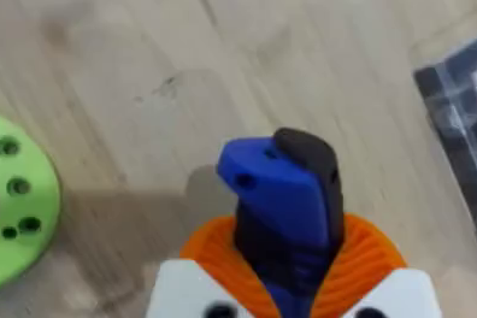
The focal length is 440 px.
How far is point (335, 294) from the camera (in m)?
0.147
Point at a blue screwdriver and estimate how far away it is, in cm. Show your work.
Pixel: (278, 204)
Edges: (241, 253), (343, 230)
Size in the image = √((343 - 241)² + (253 - 230)²) = 105 px
True size ≈ 4.1 cm
Depth = focal length · true size / size in the image = 440 · 4.1 / 105 = 17.2 cm
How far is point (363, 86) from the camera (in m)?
0.312
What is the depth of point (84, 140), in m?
0.234
